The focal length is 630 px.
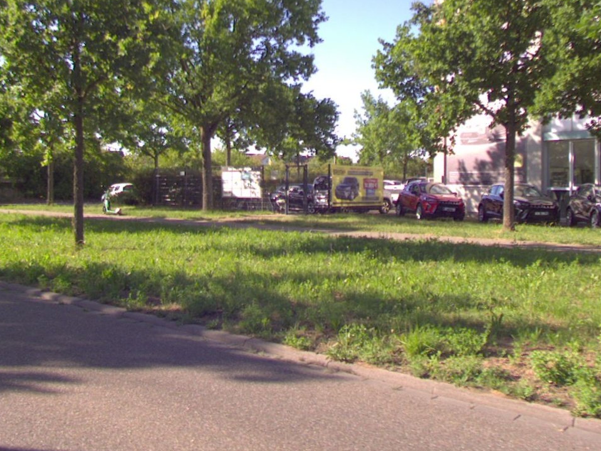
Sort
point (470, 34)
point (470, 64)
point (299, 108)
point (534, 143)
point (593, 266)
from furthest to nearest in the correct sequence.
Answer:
point (534, 143) > point (299, 108) > point (470, 64) > point (470, 34) > point (593, 266)

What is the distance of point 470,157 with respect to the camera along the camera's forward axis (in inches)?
1152

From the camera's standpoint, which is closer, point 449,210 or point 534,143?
point 449,210

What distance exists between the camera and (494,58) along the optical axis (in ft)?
51.4

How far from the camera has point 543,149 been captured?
1044 inches

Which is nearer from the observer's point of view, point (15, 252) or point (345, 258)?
point (345, 258)

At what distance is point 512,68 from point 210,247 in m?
10.2

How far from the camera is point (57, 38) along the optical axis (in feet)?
37.9

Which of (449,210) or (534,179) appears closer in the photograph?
(449,210)

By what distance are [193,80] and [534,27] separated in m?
12.6

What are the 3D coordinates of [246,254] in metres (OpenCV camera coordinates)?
(-1.15, 0.58, 13.19)

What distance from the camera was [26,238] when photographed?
1757 centimetres

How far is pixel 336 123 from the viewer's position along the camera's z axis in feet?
79.5

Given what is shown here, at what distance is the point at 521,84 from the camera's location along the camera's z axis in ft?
54.7

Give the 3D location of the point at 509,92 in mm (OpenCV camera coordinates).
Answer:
(6763, -4206, 20371)

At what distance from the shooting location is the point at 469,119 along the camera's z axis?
670 inches

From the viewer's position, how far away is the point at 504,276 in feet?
30.1

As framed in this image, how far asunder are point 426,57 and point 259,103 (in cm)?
1041

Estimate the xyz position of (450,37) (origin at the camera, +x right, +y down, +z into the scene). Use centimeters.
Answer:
(393, -480, 1633)

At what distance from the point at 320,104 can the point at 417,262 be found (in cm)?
1348

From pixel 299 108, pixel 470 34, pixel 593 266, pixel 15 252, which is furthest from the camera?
pixel 299 108

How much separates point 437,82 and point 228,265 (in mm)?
9432

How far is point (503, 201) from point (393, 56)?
6.20 meters
